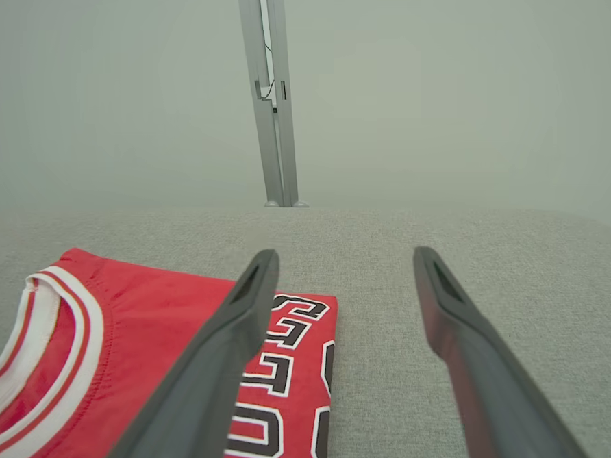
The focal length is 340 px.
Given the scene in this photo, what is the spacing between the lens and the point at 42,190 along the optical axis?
0.897 m

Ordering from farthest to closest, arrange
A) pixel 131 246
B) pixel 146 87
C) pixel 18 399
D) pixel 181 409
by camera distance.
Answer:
pixel 146 87 > pixel 131 246 > pixel 18 399 > pixel 181 409

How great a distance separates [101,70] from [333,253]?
0.681m

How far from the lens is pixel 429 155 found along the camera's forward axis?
707 millimetres

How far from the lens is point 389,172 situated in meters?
0.740

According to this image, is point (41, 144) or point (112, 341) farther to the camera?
point (41, 144)

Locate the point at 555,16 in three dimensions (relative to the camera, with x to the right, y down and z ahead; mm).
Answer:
(444, -380, 553)

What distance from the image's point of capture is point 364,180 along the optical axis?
75.7 cm

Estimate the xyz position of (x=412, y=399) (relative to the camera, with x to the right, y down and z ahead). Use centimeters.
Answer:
(7.1, 11.4, 21.9)

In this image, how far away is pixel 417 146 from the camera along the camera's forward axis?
2.299 ft

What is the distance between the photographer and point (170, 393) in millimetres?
64

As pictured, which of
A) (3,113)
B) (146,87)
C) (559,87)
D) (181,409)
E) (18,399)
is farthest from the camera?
(3,113)

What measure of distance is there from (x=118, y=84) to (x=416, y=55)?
2.007 feet

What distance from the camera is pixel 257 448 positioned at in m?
0.174

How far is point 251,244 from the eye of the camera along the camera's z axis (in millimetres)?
392

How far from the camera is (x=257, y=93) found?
701mm

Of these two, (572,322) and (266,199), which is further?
(266,199)

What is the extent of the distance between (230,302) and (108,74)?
82.5 cm

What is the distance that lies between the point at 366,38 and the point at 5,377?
674mm

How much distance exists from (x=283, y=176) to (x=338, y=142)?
14.7 centimetres

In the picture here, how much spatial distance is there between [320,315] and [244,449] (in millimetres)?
105

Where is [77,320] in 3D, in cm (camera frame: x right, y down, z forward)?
(-15.0, 6.1, 23.2)
